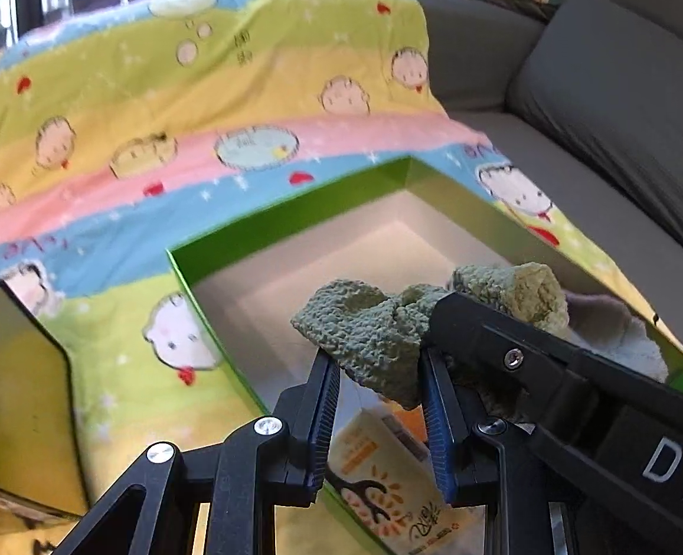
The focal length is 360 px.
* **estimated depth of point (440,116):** 20.0 inches
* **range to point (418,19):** 18.7 inches
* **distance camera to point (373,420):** 5.9 inches
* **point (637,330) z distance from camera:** 6.0 inches
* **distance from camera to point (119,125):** 15.2 inches
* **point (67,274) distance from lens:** 10.1 inches
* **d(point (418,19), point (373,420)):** 23.3 inches
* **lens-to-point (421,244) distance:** 11.8 inches
